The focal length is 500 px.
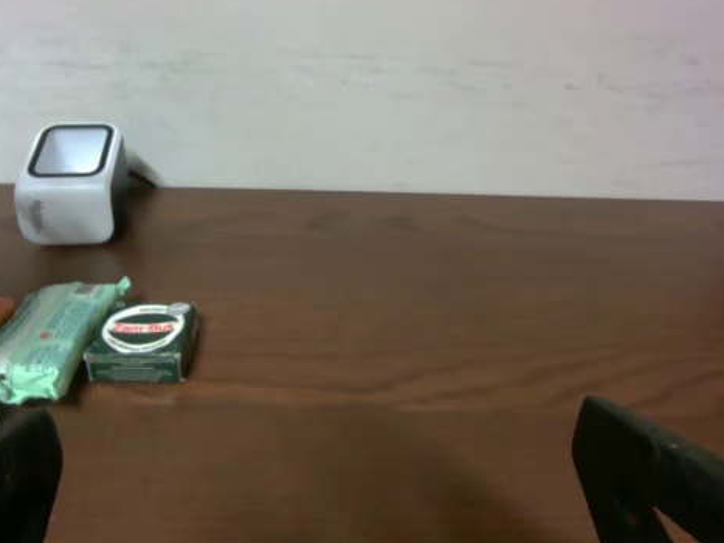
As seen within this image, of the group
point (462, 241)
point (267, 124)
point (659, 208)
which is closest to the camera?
point (462, 241)

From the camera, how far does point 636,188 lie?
644 millimetres

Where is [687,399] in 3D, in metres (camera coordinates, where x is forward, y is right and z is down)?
(0.352, 0.212, 0.084)

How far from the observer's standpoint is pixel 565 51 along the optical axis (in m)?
0.554

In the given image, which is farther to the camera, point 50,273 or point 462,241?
point 462,241

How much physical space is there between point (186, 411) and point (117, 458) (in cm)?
4.7

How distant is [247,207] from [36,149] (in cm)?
21.9

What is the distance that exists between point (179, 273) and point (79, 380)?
0.461 ft

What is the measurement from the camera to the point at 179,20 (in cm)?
50.2

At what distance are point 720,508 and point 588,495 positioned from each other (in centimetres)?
3.0

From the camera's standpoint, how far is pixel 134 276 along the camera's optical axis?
423 millimetres

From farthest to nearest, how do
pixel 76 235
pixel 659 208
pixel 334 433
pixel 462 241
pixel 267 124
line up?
pixel 659 208 → pixel 267 124 → pixel 462 241 → pixel 76 235 → pixel 334 433

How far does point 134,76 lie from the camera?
1.723ft

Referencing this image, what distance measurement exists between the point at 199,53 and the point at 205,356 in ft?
1.135

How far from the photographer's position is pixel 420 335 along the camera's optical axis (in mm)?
387

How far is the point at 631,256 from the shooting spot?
0.521 m

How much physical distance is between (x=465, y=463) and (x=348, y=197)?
37.1cm

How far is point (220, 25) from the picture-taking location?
50.7cm

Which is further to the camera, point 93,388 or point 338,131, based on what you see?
point 338,131

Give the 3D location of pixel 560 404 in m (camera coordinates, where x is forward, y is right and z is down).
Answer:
(0.337, 0.126, 0.085)

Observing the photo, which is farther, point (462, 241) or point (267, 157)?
point (267, 157)

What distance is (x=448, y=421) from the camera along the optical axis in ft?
1.037

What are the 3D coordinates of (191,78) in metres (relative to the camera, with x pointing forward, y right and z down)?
(0.532, -0.187, -0.212)
